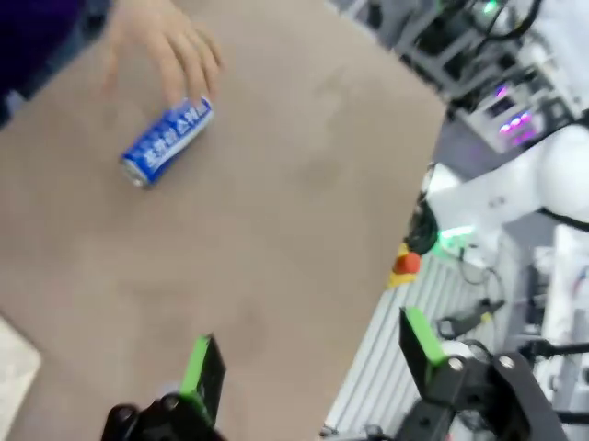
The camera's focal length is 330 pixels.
depth to the spot at pixel (41, 305) (centimeters) = 30.2
camera depth of the spot at pixel (22, 145) (centimeters) = 32.0
the spot at pixel (306, 42) depth beyond the spot at pixel (82, 85) (centimeters) = 22.9
camera-to-spot at pixel (330, 88) distance (centimeters) = 58.9
distance camera to the spot at pixel (275, 41) (centimeters) = 57.0
the spot at pixel (56, 219) depth (centimeters) = 33.1
d(the spot at pixel (56, 219), the spot at pixel (330, 88)) (centimeters) = 51.3
the spot at pixel (275, 41) to the spot at pixel (306, 42) dist (centimeters) = 7.4
